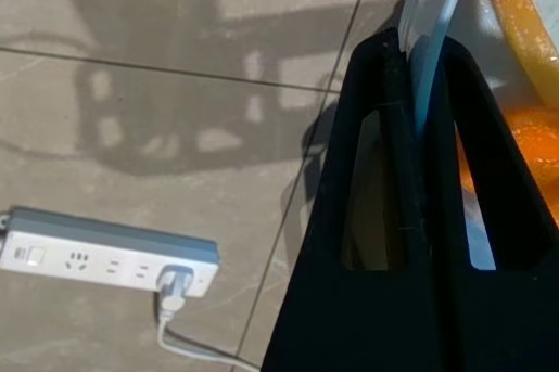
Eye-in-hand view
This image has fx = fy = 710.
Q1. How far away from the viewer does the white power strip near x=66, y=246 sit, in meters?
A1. About 0.677 m

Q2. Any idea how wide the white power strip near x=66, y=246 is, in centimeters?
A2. About 6.1 cm

